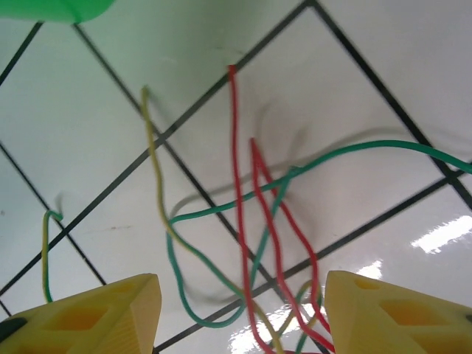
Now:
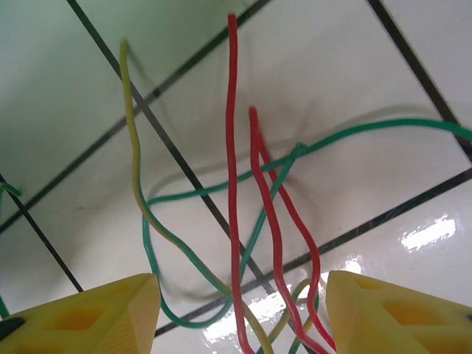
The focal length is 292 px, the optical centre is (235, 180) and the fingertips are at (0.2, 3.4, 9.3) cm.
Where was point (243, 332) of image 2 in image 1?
[255, 328]
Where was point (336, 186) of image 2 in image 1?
[328, 199]
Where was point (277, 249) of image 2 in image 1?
[278, 256]
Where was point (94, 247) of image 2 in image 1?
[126, 261]
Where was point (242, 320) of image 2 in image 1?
[253, 317]
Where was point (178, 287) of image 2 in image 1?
[200, 292]
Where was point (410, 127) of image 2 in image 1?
[387, 147]
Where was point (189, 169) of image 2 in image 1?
[204, 190]
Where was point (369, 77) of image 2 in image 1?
[348, 107]
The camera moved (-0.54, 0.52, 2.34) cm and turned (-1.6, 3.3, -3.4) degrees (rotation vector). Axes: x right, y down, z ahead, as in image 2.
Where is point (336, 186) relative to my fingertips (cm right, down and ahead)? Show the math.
Same point in image 1: (328, 199)
Lens distortion: small
With the camera's turn undone = (328, 199) rotated by (1.6, -3.3, 3.4) degrees = (309, 195)
Disparity in x = 309 − 336 = -27 px
Pixels from centre = 309 − 235 = 74 px
Depth = (focal length × move right − pixels from centre × move ahead) ÷ disparity = (292 × (-0.54) − 74 × 2.34) ÷ (-27) = (-157.68 − 173.16) ÷ (-27) = -330.84 ÷ (-27) = 12.3 cm
Right of the camera = (x − centre x) × depth ÷ focal length = (336 − 235) × 12.3 ÷ 292 = 4.3 cm
Down from the camera = (y − centre y) × depth ÷ focal length = (186 − 180) × 12.3 ÷ 292 = 0.3 cm
Offset = (right, down, depth) − fingertips = (4.3, 0.3, 12.3) − (0.2, 3.4, 9.3) = (4.1, -3.1, 3.0) cm
Between the fingers? no
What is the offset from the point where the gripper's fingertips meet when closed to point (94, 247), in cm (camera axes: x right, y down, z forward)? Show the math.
Same point in image 1: (126, 261)
Lens distortion: small
With the camera's turn undone = (126, 261) rotated by (1.6, -3.3, 3.4) degrees = (103, 247)
Disparity in x = 103 − 94 = 9 px, too small to triangulate
Depth by eye ≈ 15.9 cm
Right of the camera = (x − centre x) × depth ÷ focal length = (94 − 235) × 15.9 ÷ 292 = -7.7 cm
Down from the camera = (y − centre y) × depth ÷ focal length = (247 − 180) × 15.9 ÷ 292 = 3.6 cm
Offset = (right, down, depth) − fingertips = (-7.7, 3.6, 15.9) − (0.2, 3.4, 9.3) = (-7.9, 0.2, 6.6) cm
Between the fingers? no
